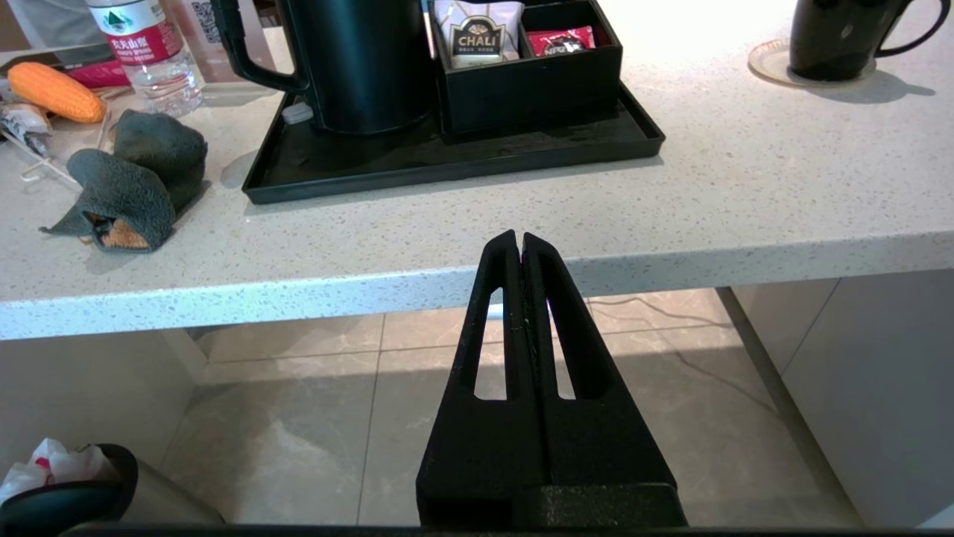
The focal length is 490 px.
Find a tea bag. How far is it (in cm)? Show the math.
Position in the image: (478, 24)
Edges: (441, 34), (517, 34)
Size in pixels = 517 - 441 = 76 px
Physical size ≈ 7.3 cm
Distance from the camera = focal length * physical size / size in pixels = 490 * 7.3 / 76 = 47.1 cm
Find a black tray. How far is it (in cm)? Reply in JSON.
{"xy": [309, 165], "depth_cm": 44.3}
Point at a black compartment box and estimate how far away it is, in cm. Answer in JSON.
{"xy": [528, 90], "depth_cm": 46.2}
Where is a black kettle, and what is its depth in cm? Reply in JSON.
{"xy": [362, 77], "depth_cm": 44.1}
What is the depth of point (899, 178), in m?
0.38
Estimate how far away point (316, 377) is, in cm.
136.8
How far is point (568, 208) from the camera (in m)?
0.39
